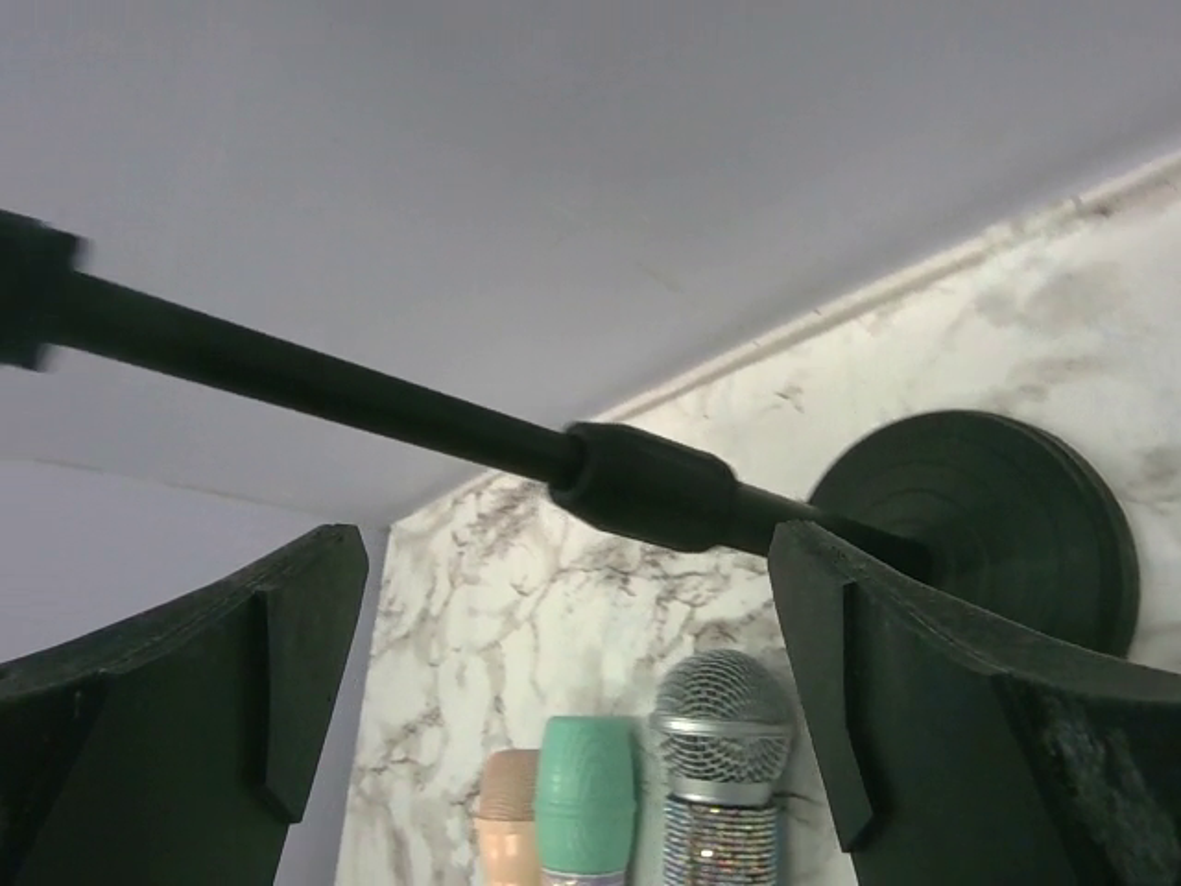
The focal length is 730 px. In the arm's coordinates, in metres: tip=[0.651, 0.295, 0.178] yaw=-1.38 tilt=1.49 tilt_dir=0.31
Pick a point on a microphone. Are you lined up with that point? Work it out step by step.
Microphone: at (724, 724)
Where the gripper would land if lowered straight down: (565, 542)
Error right in the image: about -0.066 m (as if seen from straight overhead; perspective puts the point's pixel right of the landing spot)
Error up in the image: about -0.014 m
Image right, in the arm's axes = (cos(yaw), sin(yaw)) = (cos(-1.38), sin(-1.38)) = (0.190, -0.982)
Image up, in the arm's axes = (-sin(yaw), cos(yaw)) = (0.982, 0.190)
Move = error right * image right + error up * image up = -0.066 * (0.190, -0.982) + (-0.014) * (0.982, 0.190) = (-0.026, 0.062) m
New position = tip + move = (0.651, 0.295) + (-0.026, 0.062) = (0.625, 0.357) m
Length of the move = sqrt((-0.026)^2 + 0.062^2) = 0.067 m
Lined up (within 0.02 m)? 0.067 >= 0.02, so no
